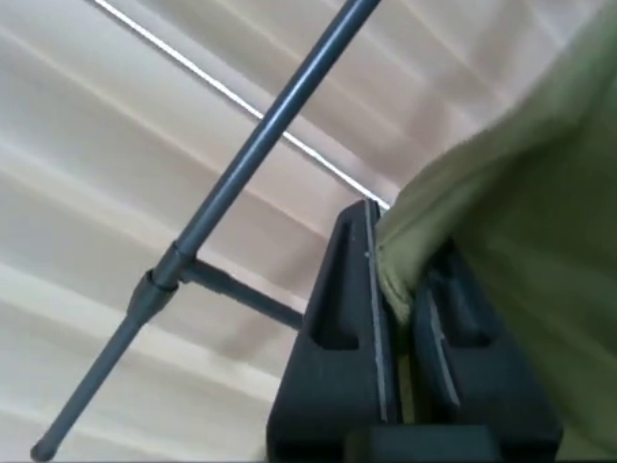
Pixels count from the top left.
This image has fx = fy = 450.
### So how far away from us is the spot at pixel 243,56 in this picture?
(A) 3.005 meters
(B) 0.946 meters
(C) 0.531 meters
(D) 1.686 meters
(C) 0.531 meters

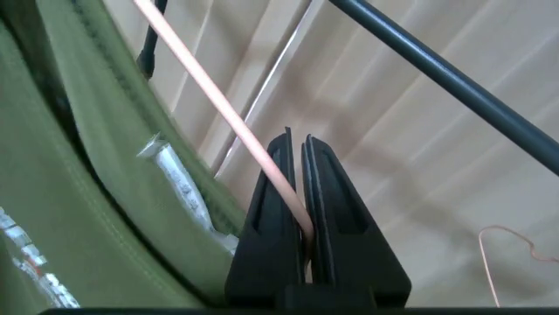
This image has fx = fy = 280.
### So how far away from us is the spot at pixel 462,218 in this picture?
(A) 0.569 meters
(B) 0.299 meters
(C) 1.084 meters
(A) 0.569 meters

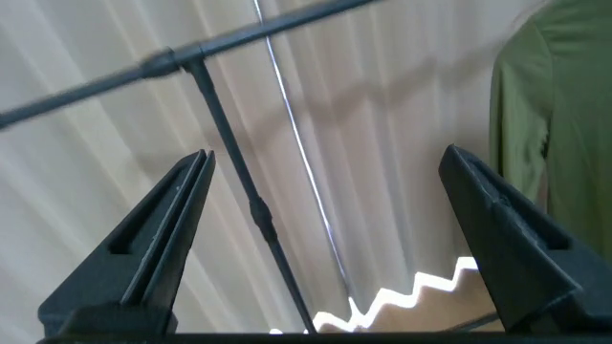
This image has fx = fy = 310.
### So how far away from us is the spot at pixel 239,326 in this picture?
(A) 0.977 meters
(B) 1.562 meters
(A) 0.977 meters

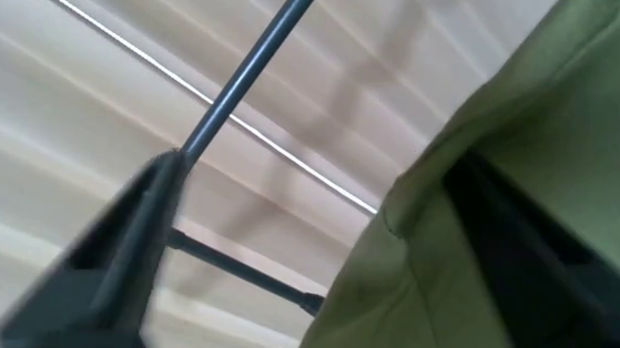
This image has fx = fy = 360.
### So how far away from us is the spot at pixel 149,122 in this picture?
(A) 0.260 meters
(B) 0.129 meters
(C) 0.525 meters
(C) 0.525 meters

